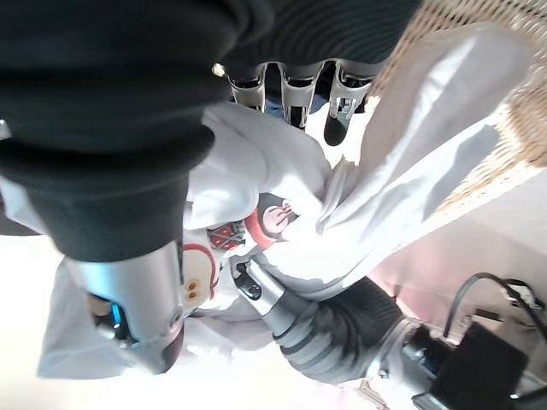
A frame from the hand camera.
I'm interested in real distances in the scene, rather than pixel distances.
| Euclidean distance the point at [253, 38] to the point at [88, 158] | 1.9 in. |
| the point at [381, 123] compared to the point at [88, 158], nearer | The point at [88, 158]. |
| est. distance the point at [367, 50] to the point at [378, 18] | 0.4 in. |
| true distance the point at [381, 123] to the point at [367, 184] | 1.4 in. |
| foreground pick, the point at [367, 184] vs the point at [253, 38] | The point at [253, 38]. |
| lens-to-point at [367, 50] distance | 3.0 in. |
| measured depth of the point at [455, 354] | 5.0 in. |
